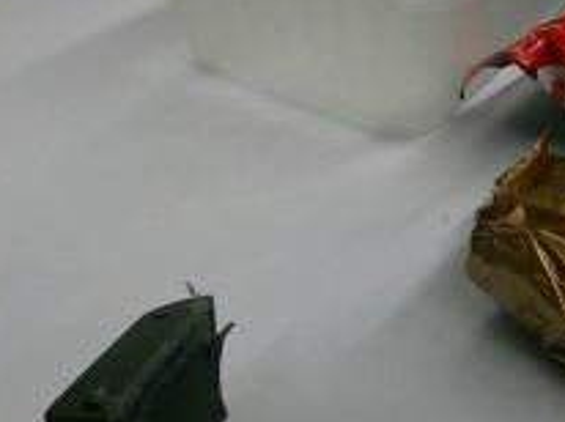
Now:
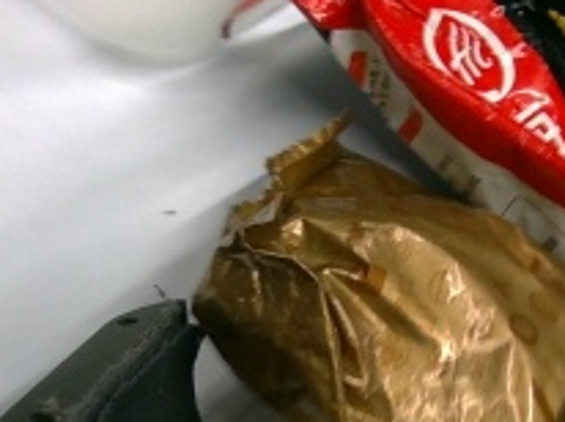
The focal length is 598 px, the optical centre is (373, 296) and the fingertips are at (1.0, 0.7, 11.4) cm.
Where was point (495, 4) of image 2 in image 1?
out of view
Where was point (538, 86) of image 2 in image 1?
out of view
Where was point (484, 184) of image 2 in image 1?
out of view
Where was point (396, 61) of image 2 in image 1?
out of view
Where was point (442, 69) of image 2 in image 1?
out of view
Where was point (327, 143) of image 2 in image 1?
[539, 155]
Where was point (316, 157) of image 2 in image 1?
[533, 168]
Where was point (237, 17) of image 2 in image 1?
[468, 83]
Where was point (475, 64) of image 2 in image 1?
out of view
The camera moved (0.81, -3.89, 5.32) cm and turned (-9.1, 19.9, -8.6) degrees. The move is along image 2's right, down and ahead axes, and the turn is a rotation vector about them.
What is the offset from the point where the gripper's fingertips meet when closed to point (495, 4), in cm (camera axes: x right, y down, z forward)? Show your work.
Match in image 1: out of view, so can't triangulate
Depth by eye ~ 15.0 cm
Right of the camera = (x - centre x) * depth / focal length = (495 - 373) * 15.0 / 598 = 3.1 cm
Down from the camera = (y - centre y) * depth / focal length = (4 - 296) * 15.0 / 598 = -7.3 cm
From the fingertips = (right, down, depth) - fingertips = (3.1, -7.3, 15.0) - (1.0, 0.7, 11.4) = (2.1, -8.0, 3.6) cm
Between the fingers? no
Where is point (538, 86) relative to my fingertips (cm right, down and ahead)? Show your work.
Match in image 1: out of view, so can't triangulate
Depth by eye ~ 14.7 cm
Right of the camera = (x - centre x) * depth / focal length = (538 - 373) * 14.7 / 598 = 4.1 cm
Down from the camera = (y - centre y) * depth / focal length = (86 - 296) * 14.7 / 598 = -5.2 cm
From the fingertips = (right, down, depth) - fingertips = (4.1, -5.2, 14.7) - (1.0, 0.7, 11.4) = (3.1, -5.9, 3.3) cm
Between the fingers? no
